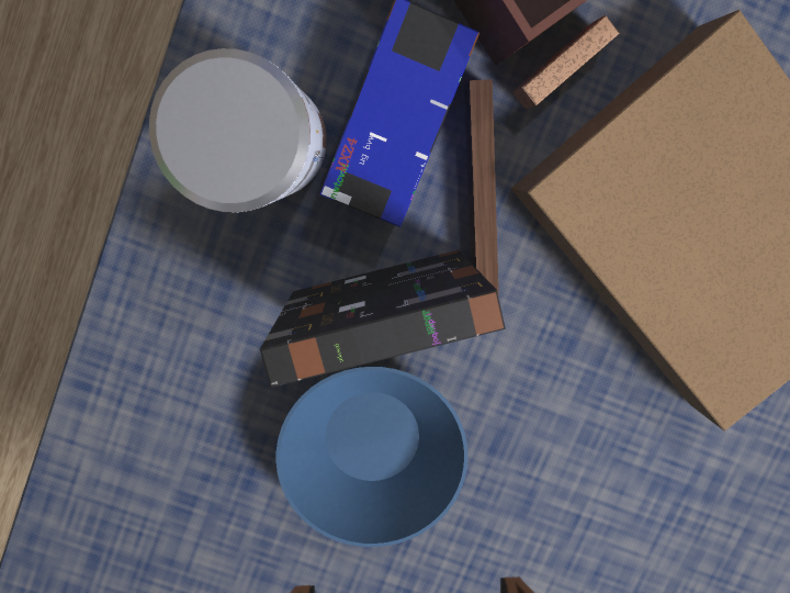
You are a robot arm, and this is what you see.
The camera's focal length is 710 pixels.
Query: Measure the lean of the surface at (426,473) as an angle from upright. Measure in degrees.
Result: 38°
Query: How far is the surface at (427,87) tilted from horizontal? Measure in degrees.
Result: 0°
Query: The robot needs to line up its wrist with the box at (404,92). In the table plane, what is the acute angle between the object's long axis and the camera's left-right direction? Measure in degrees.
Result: 68°
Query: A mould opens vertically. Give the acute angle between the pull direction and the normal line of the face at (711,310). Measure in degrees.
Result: 0°
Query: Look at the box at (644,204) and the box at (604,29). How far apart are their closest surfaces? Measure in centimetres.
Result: 2.9cm
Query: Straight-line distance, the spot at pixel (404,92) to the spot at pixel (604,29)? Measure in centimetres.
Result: 11.4cm
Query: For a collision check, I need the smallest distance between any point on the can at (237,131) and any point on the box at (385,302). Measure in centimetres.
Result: 5.6cm
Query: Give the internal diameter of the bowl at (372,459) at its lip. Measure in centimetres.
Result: 10.6cm
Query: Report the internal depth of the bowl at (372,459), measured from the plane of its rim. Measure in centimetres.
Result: 3.3cm
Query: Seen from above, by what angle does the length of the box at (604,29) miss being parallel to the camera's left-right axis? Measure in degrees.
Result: 41°
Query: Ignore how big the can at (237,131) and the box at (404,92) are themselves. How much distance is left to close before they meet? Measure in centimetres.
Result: 0.7cm
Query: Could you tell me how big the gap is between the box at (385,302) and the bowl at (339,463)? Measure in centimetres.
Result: 2.8cm
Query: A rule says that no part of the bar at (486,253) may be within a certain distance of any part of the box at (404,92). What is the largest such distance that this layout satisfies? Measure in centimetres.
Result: 0.6cm
